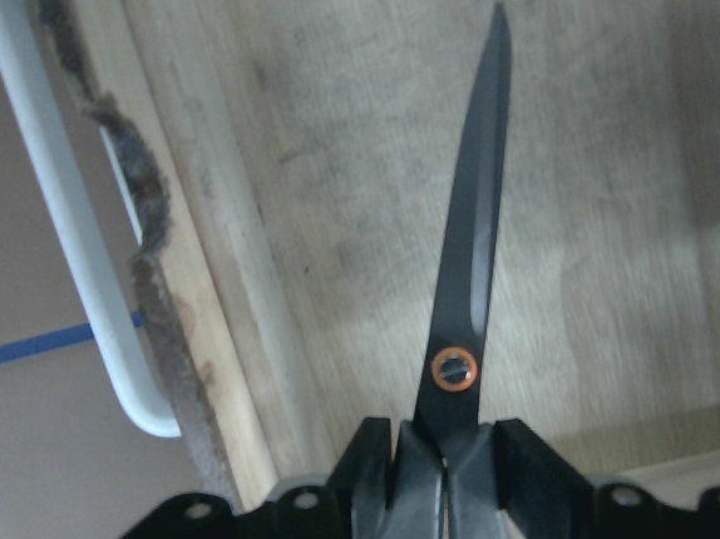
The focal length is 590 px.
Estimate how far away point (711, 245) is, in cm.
21.4
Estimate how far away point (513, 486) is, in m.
0.13
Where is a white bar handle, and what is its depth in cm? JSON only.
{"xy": [146, 406], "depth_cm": 20.1}
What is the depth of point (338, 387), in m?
0.23
